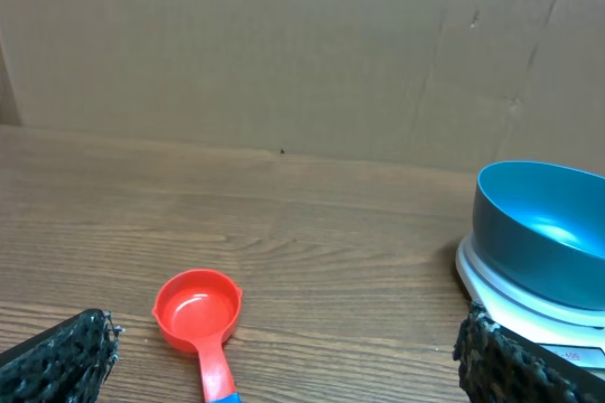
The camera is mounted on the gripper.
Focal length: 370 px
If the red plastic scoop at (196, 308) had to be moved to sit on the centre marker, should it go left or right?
Right

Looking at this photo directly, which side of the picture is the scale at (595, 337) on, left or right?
Right

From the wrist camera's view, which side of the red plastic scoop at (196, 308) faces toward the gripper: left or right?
Right

